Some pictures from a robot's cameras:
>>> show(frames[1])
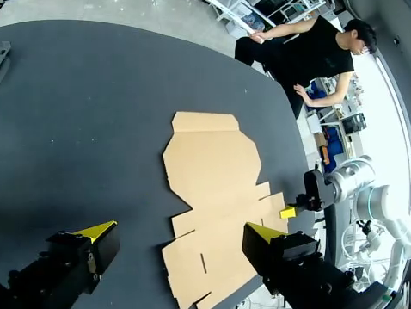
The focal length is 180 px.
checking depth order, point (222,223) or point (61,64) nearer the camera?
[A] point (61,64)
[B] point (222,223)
[A]
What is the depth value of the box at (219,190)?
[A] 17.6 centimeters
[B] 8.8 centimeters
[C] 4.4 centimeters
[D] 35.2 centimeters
[D]
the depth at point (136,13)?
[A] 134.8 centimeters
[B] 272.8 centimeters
[A]
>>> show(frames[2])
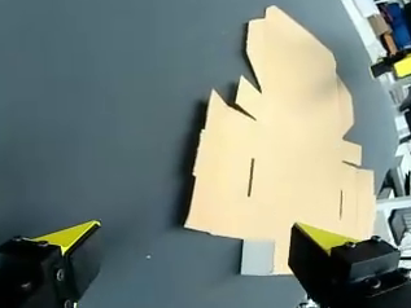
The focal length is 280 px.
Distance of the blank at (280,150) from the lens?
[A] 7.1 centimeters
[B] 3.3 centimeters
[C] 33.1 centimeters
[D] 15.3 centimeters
[C]
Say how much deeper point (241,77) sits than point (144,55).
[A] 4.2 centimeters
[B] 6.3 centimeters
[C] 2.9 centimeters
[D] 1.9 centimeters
[B]
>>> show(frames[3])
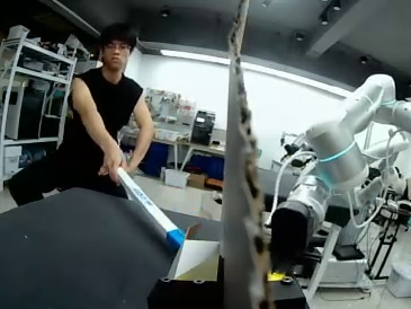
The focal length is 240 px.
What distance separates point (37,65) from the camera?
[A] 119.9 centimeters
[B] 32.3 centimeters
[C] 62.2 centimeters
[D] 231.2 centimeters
[D]
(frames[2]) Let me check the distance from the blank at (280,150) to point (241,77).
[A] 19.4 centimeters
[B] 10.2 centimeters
[B]
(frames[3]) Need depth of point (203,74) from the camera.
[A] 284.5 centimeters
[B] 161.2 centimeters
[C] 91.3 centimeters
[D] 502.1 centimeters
[D]
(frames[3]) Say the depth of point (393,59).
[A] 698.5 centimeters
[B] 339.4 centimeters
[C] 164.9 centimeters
[B]
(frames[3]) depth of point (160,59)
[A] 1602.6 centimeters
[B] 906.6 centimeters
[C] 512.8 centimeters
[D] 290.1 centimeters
[C]
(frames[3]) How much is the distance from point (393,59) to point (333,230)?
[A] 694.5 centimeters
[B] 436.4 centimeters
[B]
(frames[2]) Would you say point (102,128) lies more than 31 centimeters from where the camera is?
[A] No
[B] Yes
[A]
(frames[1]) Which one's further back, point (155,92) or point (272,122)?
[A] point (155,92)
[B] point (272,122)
[B]
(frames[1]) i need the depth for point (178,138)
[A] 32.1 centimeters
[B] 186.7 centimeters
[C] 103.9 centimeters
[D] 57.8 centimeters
[A]
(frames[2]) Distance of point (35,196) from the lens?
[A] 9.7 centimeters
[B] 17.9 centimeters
[B]
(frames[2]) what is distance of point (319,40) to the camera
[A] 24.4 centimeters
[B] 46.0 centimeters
[B]
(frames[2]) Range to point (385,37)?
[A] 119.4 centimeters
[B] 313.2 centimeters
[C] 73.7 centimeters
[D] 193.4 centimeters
[B]
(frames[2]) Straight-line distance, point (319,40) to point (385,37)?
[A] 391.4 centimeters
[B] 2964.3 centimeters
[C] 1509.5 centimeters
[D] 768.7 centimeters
[A]
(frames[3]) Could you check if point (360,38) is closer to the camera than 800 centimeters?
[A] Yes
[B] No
[A]
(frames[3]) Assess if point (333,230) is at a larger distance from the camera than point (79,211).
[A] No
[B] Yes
[B]
